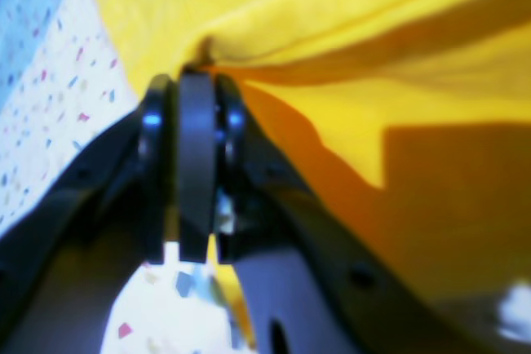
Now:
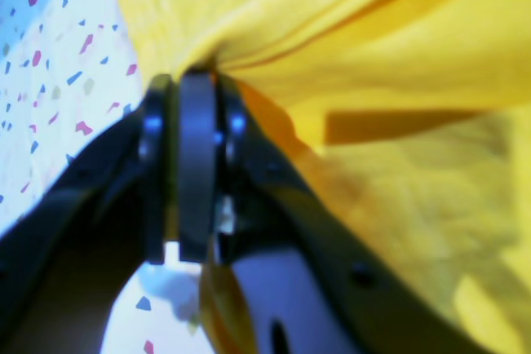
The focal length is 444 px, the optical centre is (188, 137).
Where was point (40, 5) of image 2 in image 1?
[41, 34]
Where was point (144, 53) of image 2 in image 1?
[122, 51]
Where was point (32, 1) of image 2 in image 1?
[35, 32]
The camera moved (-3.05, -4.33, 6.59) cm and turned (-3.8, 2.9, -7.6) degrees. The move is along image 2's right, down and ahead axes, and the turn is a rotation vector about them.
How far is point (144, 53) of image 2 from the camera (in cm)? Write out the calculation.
Match in image 1: (122, 51)
Lens distortion: small
Without the rotation = (122, 51) rotated by (3.8, -2.9, 7.6) degrees = (112, 9)
Parallax in y = 9 - 53 = -44 px
Pixels from centre = 9 - 137 = -128 px
Depth = (focal length * move down - pixels from centre * move ahead) / parallax = (444 * (-4.33) - (-128) * 6.59) / (-44) = (-1922.52 - (-843.52)) / (-44) = -1079 / (-44) = 24.5 cm
